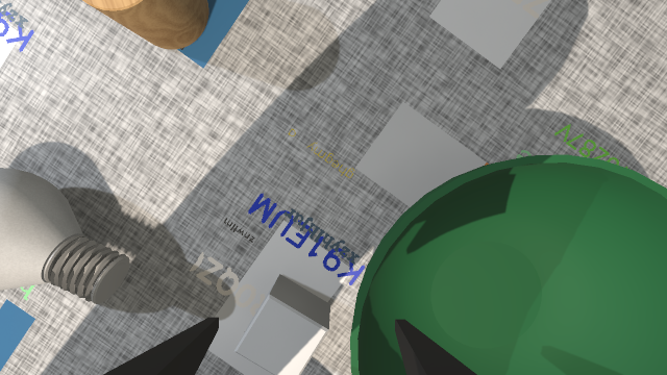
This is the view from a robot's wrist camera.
For the log: distance between the bulb at column 51, row 242 and the block at column 286, row 329? Round it. Roughly 5 inches.
Range to the block at column 286, row 329? Round it. Roughly 7 inches.
Tell me: the bulb at column 51, row 242 or the bowl at column 524, row 272, which is nearer the camera? The bulb.
Checking: how far is the spot at pixel column 600, row 348 from my camera right now? Round it. Roughly 7 inches.
how far between the spot at pixel column 172, row 264 and the bowl at column 524, row 272
Round it. Roughly 8 inches.
